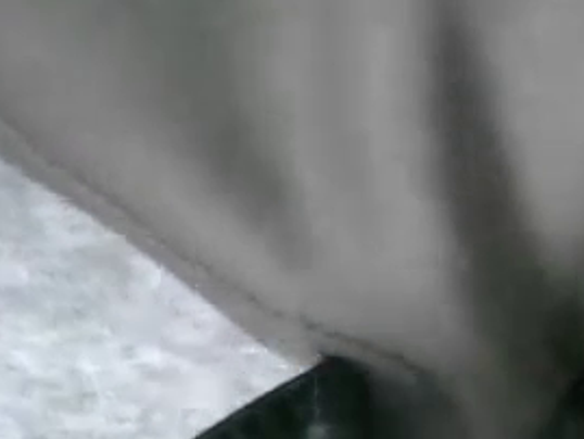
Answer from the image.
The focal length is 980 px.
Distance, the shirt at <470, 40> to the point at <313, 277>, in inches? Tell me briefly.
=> Roughly 1.3 inches.
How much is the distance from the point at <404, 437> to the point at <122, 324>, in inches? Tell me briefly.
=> Estimated: 1.5 inches.
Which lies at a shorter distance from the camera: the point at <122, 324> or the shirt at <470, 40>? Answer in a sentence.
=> The shirt at <470, 40> sits closer.
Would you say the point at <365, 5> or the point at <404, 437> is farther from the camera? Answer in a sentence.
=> The point at <404, 437> is farther.
